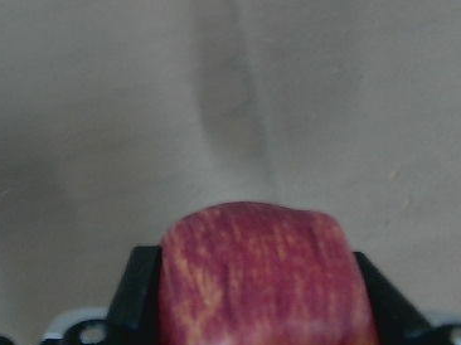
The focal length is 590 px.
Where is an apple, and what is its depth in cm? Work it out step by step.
Location: (266, 307)
Edges: (159, 297), (367, 297)
Apparent size = 367 - 159 = 208 px
True size ≈ 4.6 cm
Depth = focal length * true size / apparent size = 590 * 4.6 / 208 = 13.0 cm
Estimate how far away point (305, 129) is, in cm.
24.2
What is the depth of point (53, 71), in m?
0.231
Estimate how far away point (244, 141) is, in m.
0.241
